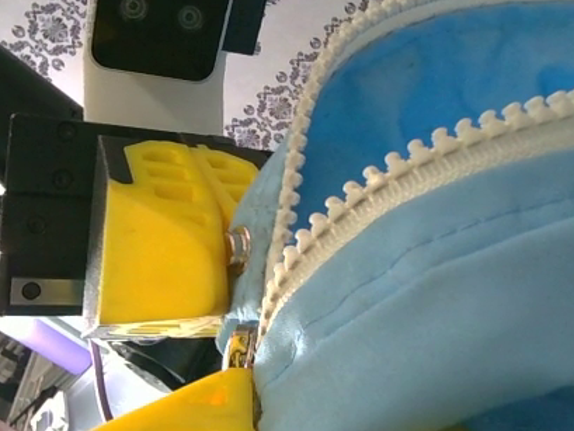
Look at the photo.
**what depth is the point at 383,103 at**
11 cm.

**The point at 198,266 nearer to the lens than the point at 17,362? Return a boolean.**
True

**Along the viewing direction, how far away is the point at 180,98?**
19 cm.

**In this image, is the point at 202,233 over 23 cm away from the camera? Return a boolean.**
False

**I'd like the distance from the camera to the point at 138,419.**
7 cm.

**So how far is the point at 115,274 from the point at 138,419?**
5 cm.

